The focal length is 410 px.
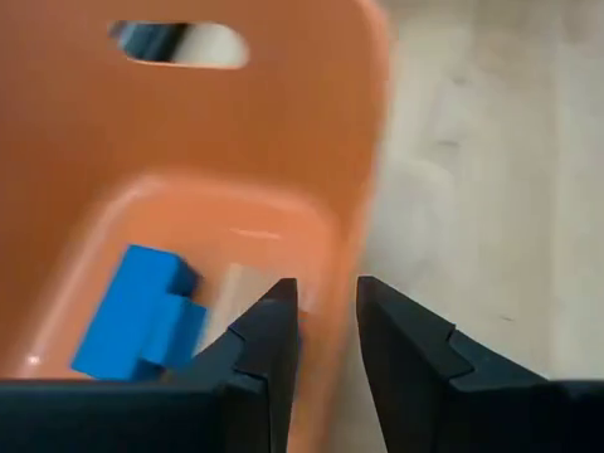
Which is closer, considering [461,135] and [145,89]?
[145,89]

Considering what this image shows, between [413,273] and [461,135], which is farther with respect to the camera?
[461,135]

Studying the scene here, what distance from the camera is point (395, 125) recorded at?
24.5cm

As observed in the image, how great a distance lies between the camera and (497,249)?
19.9cm

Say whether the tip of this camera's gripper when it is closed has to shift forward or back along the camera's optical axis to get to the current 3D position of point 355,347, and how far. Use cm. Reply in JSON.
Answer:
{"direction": "forward", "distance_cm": 8.0}

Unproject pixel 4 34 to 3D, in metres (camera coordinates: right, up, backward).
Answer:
(-0.122, 0.079, -0.163)

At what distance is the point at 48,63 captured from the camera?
0.179 meters

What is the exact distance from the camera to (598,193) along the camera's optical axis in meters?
0.204

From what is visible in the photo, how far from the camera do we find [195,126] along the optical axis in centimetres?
20.5

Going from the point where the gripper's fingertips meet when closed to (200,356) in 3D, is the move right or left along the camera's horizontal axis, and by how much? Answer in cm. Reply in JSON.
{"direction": "left", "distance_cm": 2.4}

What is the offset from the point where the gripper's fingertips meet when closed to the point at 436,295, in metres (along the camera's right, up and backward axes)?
(0.056, -0.012, -0.085)

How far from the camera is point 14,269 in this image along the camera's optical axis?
201 millimetres

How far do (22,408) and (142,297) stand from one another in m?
0.157

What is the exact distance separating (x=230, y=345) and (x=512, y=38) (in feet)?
0.917

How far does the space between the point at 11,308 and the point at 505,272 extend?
24.6 cm

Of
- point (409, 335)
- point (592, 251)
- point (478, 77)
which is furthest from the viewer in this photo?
point (478, 77)

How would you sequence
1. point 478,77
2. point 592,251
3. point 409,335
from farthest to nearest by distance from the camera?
point 478,77 → point 592,251 → point 409,335

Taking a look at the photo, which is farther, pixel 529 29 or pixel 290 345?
pixel 529 29

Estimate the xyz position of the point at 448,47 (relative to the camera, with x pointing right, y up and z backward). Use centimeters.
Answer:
(9.5, 11.7, -26.7)

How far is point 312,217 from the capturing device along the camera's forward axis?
217 mm

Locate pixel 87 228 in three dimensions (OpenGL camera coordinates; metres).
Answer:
(-0.125, -0.001, -0.234)

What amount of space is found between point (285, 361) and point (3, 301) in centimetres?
19.3

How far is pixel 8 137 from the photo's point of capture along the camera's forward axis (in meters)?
0.182

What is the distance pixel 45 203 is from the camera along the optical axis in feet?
0.687

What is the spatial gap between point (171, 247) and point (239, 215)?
4.2 cm

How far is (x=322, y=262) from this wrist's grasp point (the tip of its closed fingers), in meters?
0.096

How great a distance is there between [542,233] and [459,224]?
38mm
